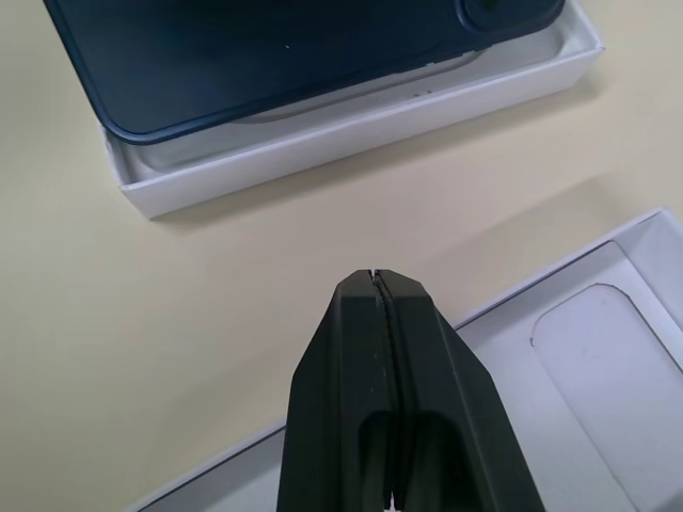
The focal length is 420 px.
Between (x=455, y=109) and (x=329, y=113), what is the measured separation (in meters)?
0.048

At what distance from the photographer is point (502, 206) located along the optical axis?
160mm

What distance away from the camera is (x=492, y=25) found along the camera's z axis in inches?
6.31

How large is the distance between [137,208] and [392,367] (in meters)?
0.119

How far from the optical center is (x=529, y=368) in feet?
0.461

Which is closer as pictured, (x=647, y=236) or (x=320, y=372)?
(x=320, y=372)

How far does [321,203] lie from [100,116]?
76 millimetres

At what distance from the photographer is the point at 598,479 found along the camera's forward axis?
0.437ft

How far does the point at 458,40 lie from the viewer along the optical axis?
0.156 meters

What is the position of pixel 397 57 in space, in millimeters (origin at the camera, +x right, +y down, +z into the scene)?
(22, -72, 151)

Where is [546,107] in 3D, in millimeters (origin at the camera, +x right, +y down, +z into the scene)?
(88, -62, 174)

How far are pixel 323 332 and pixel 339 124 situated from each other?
90 millimetres

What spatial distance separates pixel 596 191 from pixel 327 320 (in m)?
0.141

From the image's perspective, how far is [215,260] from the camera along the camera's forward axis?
0.146 meters

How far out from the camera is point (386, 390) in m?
0.061

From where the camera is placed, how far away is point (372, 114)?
0.479 ft

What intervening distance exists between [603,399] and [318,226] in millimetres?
115

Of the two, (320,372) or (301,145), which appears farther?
(301,145)

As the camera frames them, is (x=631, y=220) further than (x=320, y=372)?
Yes

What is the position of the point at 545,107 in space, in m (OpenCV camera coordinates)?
(0.088, -0.062, 0.174)

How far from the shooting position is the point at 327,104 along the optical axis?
0.162 m
